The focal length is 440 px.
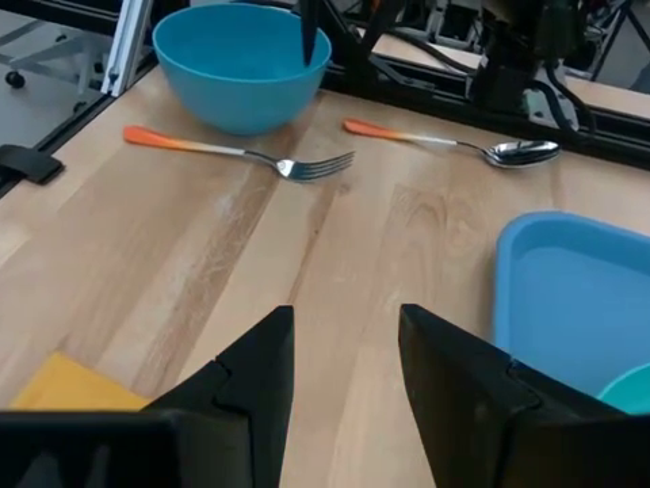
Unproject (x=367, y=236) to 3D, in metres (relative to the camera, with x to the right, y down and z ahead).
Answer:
(0.032, -0.006, 0.337)

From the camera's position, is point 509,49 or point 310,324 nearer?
point 310,324

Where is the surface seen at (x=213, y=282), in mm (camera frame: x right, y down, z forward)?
(-74, 26, 287)

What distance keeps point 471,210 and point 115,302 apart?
28.3 cm

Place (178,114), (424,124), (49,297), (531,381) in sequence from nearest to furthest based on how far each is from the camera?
(531,381)
(49,297)
(178,114)
(424,124)

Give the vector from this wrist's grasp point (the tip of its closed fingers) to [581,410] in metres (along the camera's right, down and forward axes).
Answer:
(0.029, 0.003, -0.050)

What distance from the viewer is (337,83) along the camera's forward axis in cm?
46.7

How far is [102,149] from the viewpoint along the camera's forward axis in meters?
0.359

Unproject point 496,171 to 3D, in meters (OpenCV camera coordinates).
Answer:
(0.160, -0.068, 0.419)

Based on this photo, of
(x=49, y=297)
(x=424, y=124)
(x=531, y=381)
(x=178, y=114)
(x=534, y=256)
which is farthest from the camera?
(x=424, y=124)

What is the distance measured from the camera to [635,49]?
2.997 metres

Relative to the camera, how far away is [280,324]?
0.090m

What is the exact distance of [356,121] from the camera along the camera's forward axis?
17.13 inches

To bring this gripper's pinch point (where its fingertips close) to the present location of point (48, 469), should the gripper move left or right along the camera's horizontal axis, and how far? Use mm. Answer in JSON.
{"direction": "left", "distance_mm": 28}

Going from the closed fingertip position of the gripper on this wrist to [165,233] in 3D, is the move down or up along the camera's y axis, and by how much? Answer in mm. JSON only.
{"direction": "up", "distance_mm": 26}

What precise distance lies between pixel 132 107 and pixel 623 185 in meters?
0.475

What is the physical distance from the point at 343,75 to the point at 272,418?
43.8 centimetres

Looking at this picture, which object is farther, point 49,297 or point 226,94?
point 226,94

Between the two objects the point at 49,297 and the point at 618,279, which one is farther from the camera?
the point at 618,279

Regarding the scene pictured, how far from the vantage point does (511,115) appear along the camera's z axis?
17.90 inches

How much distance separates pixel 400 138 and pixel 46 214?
0.311 meters

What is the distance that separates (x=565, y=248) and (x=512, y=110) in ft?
0.564

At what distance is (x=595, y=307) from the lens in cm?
31.9

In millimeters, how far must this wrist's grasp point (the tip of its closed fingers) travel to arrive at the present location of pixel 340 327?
174

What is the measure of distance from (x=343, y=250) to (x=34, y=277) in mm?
207

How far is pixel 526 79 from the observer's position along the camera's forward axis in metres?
0.432

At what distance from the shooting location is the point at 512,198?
0.394 metres
